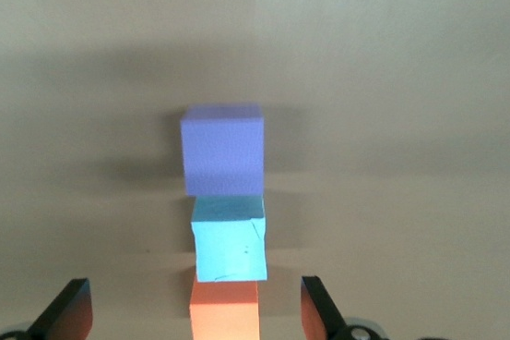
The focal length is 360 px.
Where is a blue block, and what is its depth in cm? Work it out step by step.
Position in the image: (222, 138)
Edges: (183, 150), (263, 150)
Apparent size = 263 − 183 = 80 px
Real size ≈ 5.8 cm
Depth = focal length × real size / apparent size = 360 × 5.8 / 80 = 26.1 cm
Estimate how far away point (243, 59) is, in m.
0.293
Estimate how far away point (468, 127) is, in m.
0.302
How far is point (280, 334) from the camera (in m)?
0.396
